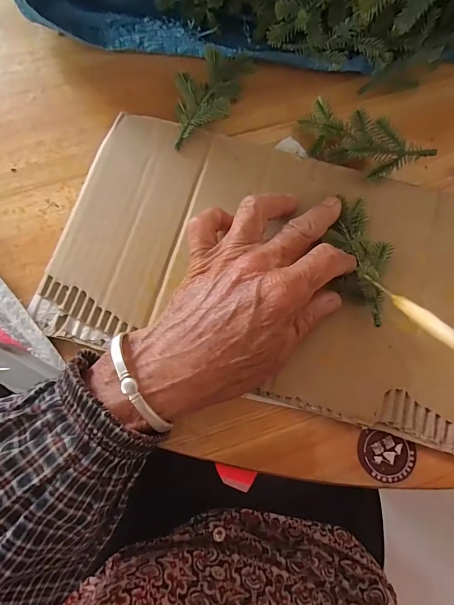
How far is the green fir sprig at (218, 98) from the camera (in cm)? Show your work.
Opposite edges: (179, 133), (253, 66)
Physical span ~ 7.2 cm
Apparent span = sqrt((253 - 179)**2 + (133 - 66)**2) = 100 px
Focal length ~ 370 px
Depth = focal length * physical span / apparent span = 370 * 7.2 / 100 = 26.6 cm
